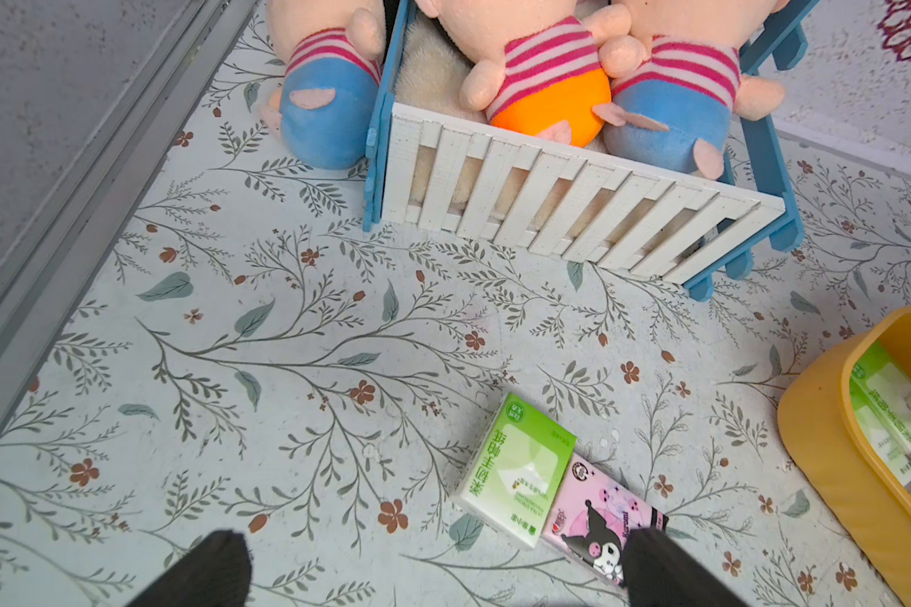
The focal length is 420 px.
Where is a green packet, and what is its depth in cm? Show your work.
Position in the image: (506, 490)
Edge pixels: (491, 525), (548, 418)
Size in the image = sqrt((548 - 491)^2 + (525 - 418)^2) = 121 px
Real size: about 7.1 cm
Depth = focal length * real size / size in the image = 420 * 7.1 / 121 = 24.6 cm
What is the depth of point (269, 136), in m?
0.35
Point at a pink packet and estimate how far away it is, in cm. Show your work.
Position in the image: (598, 511)
Edge pixels: (571, 559), (621, 487)
Size in the image = sqrt((621 - 571)^2 + (559 - 487)^2) = 88 px
Real size: about 5.3 cm
Depth = focal length * real size / size in the image = 420 * 5.3 / 88 = 25.3 cm
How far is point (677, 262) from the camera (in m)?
0.35
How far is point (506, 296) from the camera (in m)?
0.33
